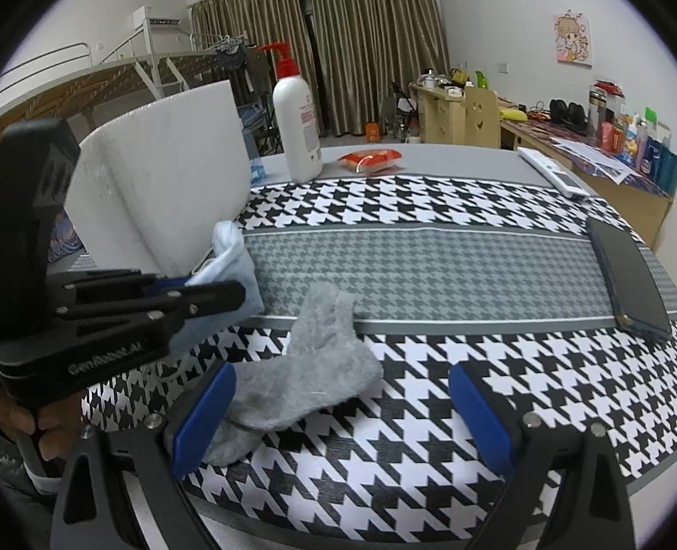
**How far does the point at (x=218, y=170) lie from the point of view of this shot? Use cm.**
Approx. 25.1 cm.

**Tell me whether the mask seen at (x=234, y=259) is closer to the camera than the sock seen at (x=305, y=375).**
No.

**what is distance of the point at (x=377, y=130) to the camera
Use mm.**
Approx. 2924 mm.

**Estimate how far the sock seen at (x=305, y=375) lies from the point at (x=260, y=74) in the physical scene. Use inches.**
Approx. 148.1 in.

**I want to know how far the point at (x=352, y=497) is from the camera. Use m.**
Approx. 0.091 m.

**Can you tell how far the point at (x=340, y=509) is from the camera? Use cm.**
Approx. 8.7 cm.

